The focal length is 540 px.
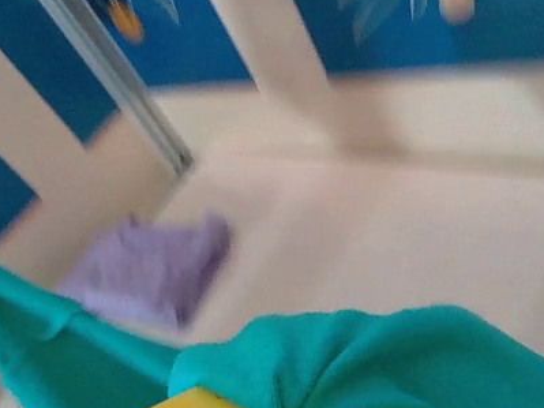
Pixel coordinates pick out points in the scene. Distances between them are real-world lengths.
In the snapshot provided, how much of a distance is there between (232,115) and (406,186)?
0.316 metres

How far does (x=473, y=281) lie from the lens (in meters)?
0.544

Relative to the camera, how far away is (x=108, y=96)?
0.910 m

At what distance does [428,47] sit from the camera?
575mm

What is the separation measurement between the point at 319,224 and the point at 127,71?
438 millimetres

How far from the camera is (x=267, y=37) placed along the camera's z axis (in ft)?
2.254

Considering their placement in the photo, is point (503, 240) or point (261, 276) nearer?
point (503, 240)

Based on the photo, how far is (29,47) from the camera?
800 mm

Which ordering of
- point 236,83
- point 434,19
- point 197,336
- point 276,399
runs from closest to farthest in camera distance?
point 276,399 < point 434,19 < point 197,336 < point 236,83

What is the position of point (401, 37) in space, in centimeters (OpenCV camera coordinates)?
(14.2, -18.2, 58.3)

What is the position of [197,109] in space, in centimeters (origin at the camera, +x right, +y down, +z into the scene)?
(-12.5, -15.7, 89.7)

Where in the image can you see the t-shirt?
(432,351)

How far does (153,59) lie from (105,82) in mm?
106

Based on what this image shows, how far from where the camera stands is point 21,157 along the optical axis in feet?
2.636

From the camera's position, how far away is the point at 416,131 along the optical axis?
0.678m

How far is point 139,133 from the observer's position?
965 millimetres

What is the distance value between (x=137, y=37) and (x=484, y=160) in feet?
1.777

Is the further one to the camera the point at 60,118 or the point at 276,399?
the point at 60,118
